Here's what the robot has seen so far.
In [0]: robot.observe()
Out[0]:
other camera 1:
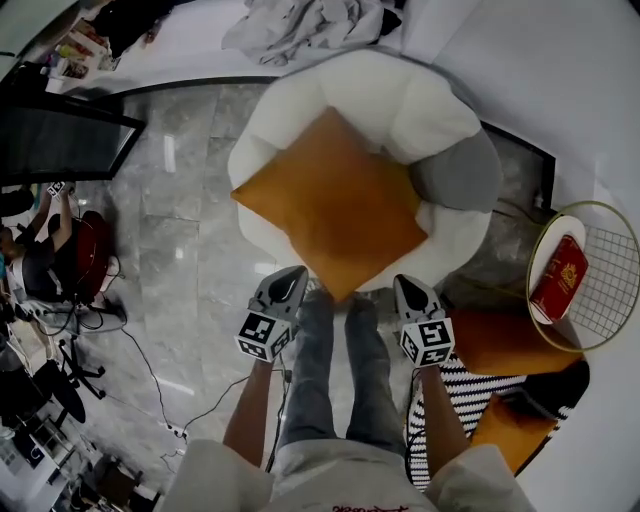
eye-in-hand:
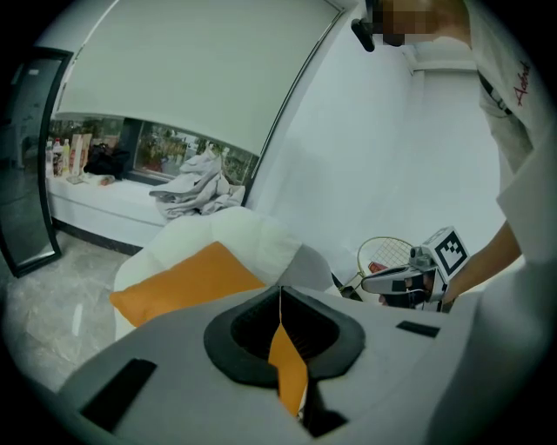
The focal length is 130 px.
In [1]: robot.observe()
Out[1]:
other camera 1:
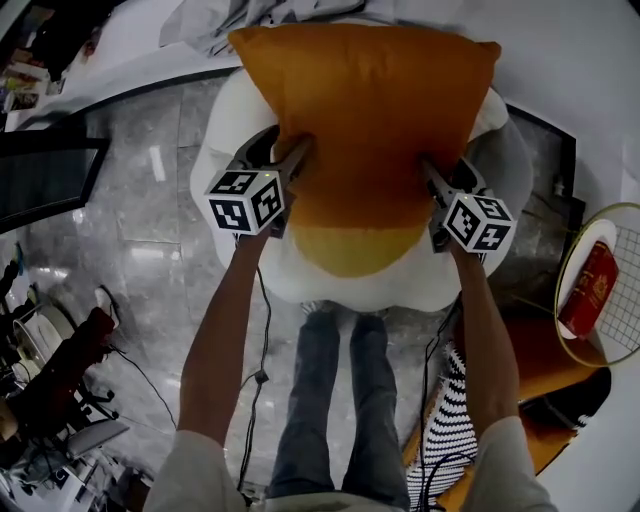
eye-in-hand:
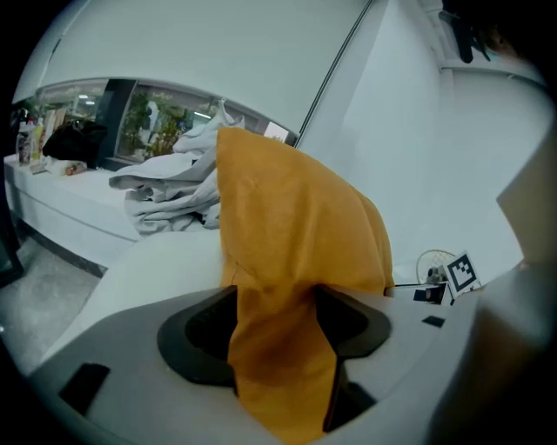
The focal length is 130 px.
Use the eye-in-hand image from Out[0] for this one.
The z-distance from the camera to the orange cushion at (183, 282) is 0.251m.
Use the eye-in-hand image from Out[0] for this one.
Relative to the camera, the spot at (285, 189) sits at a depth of 0.730m.
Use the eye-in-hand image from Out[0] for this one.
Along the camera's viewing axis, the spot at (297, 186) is 0.748m out.
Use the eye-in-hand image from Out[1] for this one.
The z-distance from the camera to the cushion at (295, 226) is 0.085m.
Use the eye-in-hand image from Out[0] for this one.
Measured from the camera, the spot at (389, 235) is 0.957m away.
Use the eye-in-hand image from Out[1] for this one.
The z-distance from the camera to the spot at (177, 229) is 0.280m.
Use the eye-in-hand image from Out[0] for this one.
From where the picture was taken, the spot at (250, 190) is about 0.851m away.
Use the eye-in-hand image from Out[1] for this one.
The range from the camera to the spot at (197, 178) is 0.259m.
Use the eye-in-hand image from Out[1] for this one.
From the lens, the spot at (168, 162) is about 0.232m away.
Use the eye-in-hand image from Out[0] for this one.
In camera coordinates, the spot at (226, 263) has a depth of 0.392m.
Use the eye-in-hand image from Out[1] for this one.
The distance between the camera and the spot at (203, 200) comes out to 0.283m.
